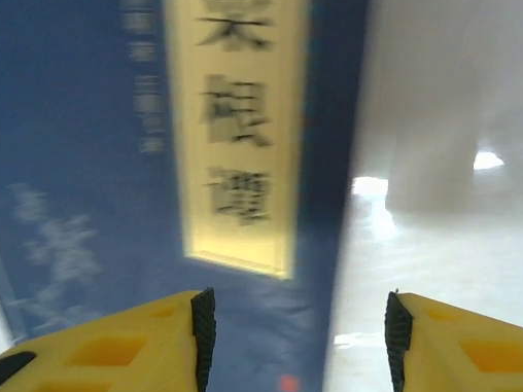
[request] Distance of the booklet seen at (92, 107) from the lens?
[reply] Close to 10.7 centimetres.
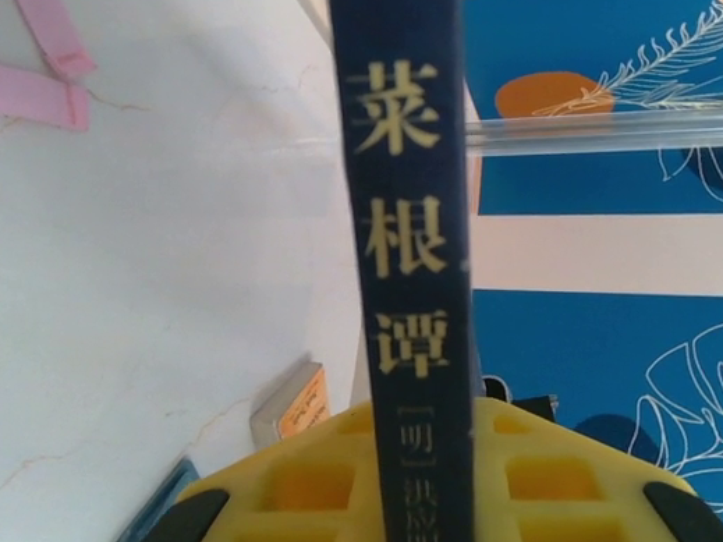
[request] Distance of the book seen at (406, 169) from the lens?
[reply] Close to 4.5 centimetres.
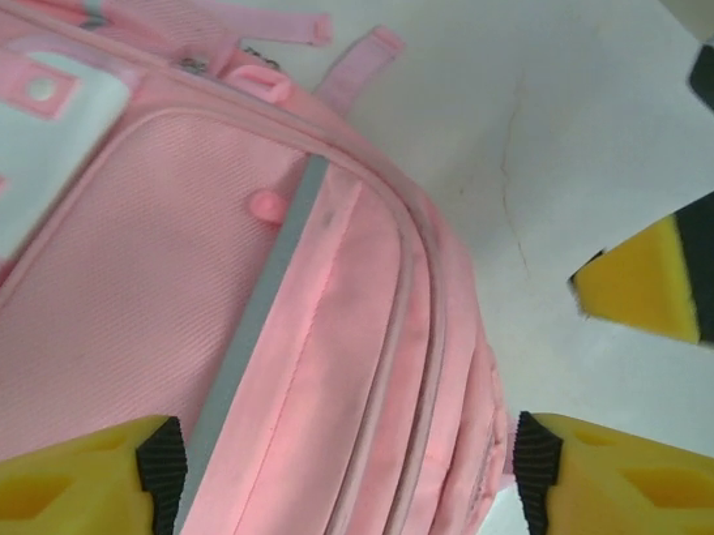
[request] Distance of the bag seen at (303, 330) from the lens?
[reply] Close to 21.4 centimetres.
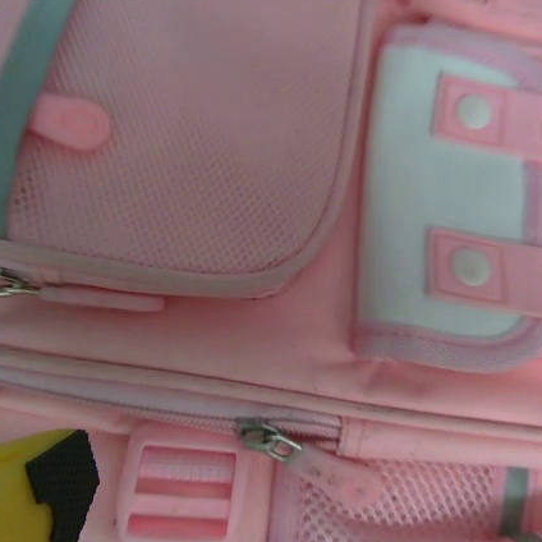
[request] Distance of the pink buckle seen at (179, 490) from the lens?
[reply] Close to 13.6 centimetres.
